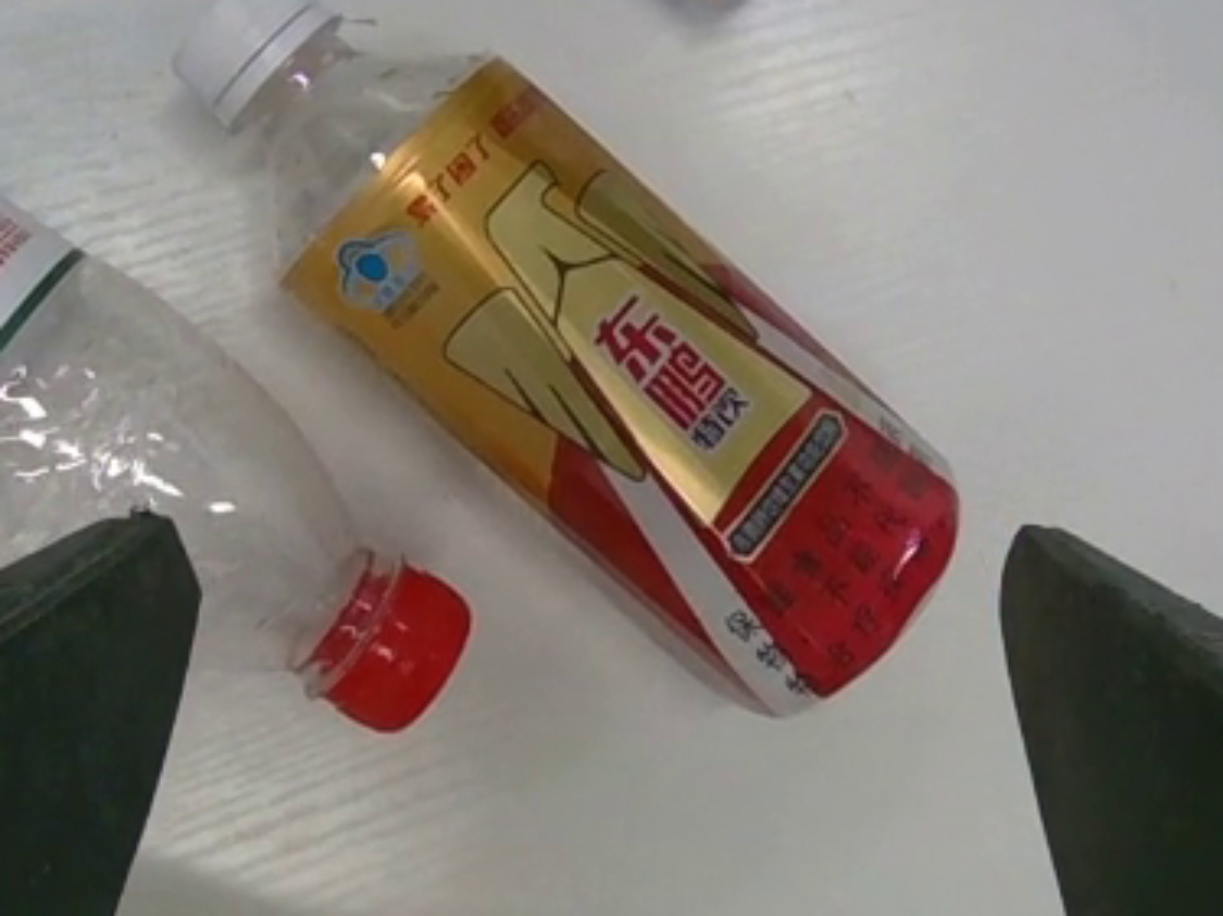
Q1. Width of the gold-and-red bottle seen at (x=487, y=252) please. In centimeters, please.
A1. 6.0cm

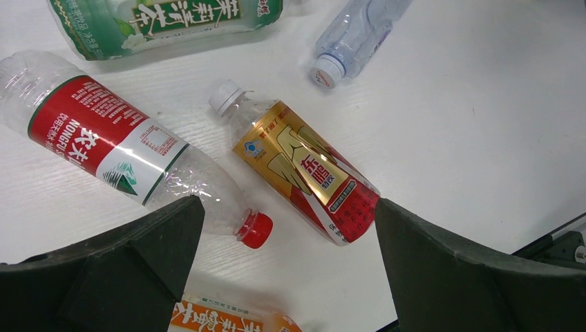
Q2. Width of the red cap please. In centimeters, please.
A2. 2.4cm

